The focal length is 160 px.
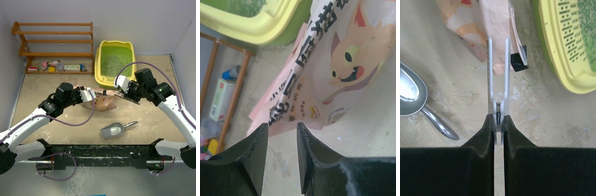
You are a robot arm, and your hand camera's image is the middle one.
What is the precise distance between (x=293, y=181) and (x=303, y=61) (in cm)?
29.4

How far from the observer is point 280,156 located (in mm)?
364

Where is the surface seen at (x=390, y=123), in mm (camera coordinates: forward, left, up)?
(257, -148, -41)

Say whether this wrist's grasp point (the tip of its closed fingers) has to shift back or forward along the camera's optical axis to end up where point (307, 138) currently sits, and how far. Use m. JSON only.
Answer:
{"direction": "back", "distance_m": 0.045}

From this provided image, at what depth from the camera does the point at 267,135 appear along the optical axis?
0.147 meters

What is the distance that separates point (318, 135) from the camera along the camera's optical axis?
318 mm

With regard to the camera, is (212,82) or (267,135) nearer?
(267,135)

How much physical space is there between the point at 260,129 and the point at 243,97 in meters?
0.342

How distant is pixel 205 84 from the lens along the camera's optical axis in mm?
507

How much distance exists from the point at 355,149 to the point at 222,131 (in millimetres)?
342

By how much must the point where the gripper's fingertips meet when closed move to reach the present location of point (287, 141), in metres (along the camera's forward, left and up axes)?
(0.209, 0.010, -0.071)

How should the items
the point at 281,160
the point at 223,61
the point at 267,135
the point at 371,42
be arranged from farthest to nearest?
the point at 223,61 → the point at 281,160 → the point at 371,42 → the point at 267,135

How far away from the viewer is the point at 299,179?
1.101ft

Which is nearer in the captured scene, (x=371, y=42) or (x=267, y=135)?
(x=267, y=135)

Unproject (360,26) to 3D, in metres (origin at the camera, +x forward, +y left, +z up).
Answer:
(0.175, -0.067, 0.077)

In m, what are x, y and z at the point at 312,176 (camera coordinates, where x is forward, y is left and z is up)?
(0.069, -0.006, -0.034)

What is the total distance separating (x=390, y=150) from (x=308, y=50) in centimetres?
21.8

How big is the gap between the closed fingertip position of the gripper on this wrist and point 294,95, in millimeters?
31

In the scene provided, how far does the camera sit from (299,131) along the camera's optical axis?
0.126 m

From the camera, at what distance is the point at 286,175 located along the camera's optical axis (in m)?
0.353

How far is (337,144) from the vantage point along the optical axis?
29.8 cm

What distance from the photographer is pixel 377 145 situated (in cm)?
26.5

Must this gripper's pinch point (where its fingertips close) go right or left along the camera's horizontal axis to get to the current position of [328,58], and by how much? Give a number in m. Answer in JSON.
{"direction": "right", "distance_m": 0.047}

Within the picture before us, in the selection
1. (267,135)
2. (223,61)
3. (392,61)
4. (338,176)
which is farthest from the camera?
(223,61)

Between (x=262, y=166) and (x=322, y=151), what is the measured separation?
2.39 inches

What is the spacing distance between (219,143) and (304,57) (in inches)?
16.12

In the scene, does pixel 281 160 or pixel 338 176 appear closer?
pixel 338 176
